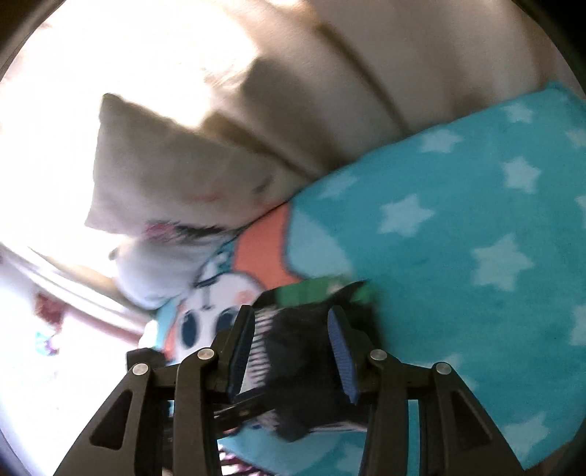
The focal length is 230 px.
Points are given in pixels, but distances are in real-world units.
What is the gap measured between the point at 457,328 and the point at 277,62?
31.4cm

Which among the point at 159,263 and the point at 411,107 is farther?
the point at 159,263

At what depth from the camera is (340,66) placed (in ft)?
0.587

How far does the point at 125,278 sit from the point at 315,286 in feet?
1.697

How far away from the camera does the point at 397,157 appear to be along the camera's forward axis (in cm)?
23.8

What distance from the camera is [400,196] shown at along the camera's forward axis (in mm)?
220

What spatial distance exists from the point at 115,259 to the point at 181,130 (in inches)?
18.69

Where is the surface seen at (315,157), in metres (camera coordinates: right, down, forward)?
(0.038, -0.140, 0.316)

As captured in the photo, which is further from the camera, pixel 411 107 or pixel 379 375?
pixel 411 107

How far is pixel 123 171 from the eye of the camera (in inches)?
7.80

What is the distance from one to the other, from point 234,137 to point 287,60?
121mm

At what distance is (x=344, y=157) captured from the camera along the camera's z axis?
12.32 inches

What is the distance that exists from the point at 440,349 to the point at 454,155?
0.656 ft

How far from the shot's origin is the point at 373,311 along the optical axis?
200 millimetres

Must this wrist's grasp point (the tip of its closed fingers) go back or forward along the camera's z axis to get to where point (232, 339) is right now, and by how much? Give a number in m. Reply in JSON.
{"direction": "back", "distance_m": 0.041}

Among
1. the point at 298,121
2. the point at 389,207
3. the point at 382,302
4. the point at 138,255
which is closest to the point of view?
the point at 382,302

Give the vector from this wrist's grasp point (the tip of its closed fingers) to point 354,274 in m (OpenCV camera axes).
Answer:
(0.066, -0.012, 0.100)

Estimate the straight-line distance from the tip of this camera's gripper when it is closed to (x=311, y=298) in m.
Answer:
0.119

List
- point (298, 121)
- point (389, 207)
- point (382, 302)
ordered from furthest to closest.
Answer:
point (298, 121) > point (389, 207) > point (382, 302)

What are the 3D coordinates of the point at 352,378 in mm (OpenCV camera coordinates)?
(22, 45, 69)

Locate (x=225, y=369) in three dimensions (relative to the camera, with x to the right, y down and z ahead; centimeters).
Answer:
(-2.4, 4.3, 7.3)

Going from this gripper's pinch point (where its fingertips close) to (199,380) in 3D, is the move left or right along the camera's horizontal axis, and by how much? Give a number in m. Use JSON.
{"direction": "left", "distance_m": 0.032}

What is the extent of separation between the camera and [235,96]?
0.718ft

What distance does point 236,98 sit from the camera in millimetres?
220

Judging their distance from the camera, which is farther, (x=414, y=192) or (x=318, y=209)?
(x=318, y=209)

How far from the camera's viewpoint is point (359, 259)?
0.759ft

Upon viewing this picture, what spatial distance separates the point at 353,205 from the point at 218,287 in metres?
0.287
